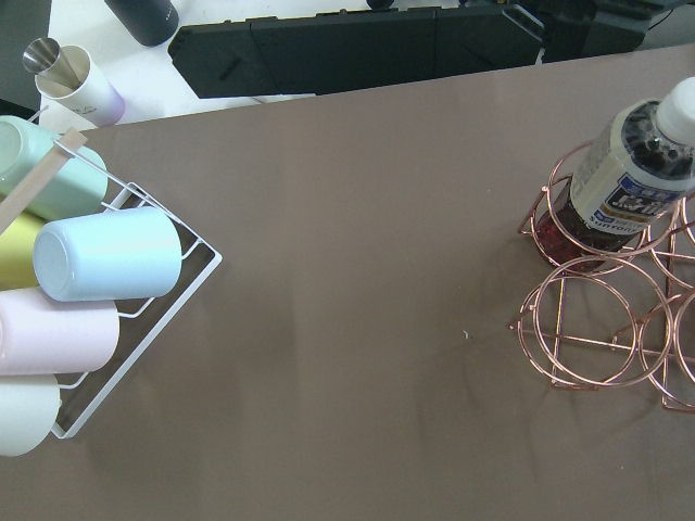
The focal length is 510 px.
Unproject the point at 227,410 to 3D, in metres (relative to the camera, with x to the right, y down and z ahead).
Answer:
(-0.112, 0.137, 0.470)

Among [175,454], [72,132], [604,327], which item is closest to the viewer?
[72,132]

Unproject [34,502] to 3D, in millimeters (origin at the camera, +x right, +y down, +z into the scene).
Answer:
(-298, 227, 476)

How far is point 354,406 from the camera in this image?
0.454m

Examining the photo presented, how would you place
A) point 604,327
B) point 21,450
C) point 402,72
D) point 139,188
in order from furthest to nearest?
1. point 402,72
2. point 139,188
3. point 604,327
4. point 21,450

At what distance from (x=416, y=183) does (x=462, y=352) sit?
0.547ft

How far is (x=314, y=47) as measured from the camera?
1.721 feet

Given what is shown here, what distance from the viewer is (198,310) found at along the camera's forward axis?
49.7cm

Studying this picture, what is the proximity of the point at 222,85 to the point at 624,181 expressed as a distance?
46.5cm

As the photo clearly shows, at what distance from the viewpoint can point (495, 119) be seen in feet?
1.633

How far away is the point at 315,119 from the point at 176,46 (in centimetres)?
17.5

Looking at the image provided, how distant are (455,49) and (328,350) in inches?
12.95

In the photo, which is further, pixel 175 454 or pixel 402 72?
pixel 402 72

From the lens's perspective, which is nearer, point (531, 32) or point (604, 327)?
point (604, 327)

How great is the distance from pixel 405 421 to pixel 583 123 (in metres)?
0.327

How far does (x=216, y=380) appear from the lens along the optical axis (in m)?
0.479

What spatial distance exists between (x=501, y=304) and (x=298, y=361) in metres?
0.193

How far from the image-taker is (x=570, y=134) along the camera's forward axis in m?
0.483

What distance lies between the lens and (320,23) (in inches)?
19.39

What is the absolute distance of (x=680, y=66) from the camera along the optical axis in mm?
482

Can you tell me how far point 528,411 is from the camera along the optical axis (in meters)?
0.432

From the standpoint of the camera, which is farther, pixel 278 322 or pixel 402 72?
pixel 402 72

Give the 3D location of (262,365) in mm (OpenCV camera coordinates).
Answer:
(-81, 96, 475)
